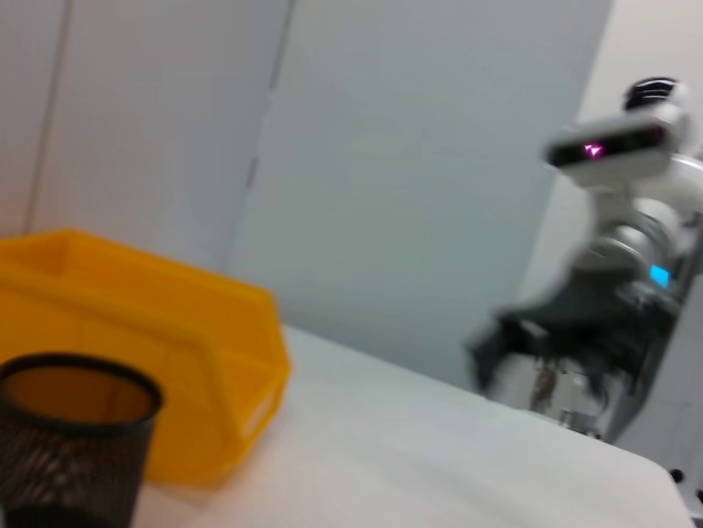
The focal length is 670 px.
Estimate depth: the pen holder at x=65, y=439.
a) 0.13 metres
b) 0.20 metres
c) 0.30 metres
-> c) 0.30 metres
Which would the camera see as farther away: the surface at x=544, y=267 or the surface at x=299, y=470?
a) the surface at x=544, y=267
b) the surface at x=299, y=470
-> a) the surface at x=544, y=267
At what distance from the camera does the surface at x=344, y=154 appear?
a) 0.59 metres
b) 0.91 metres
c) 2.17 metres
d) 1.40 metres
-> b) 0.91 metres
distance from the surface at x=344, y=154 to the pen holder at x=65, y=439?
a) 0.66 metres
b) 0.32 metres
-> a) 0.66 metres
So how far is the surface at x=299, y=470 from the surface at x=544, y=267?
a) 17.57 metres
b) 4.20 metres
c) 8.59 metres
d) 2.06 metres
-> d) 2.06 metres
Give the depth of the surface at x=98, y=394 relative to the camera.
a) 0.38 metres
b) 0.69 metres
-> a) 0.38 metres
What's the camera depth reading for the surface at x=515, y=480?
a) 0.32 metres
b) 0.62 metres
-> b) 0.62 metres
